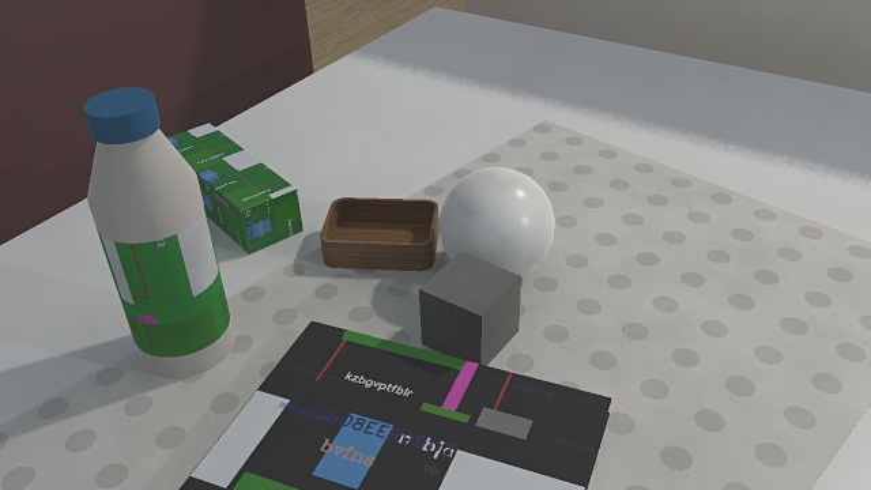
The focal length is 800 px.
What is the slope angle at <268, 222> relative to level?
90 degrees

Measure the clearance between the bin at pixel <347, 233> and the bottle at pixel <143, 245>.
7 cm

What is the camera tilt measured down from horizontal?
36 degrees

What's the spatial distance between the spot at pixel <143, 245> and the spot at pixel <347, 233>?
17 cm

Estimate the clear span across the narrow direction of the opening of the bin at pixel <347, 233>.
5 cm

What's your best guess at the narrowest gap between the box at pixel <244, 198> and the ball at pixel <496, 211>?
10 cm

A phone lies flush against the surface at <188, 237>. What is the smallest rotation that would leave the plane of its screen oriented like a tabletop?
90 degrees

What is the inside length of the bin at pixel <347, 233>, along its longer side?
6 cm

